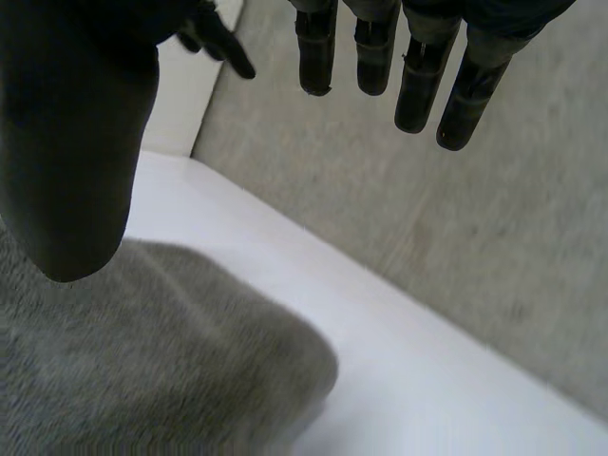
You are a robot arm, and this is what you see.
1. What's the distance from my viewpoint to the surface at (534, 426), in inches? Leave out the unit.
18.1
2. What's the range from the camera to the surface at (528, 430), in inches? Leave out the unit.
17.5
3. What is the direct line distance between the surface at (534, 426) and the surface at (528, 430), in inches? Leave out the unit.
0.9
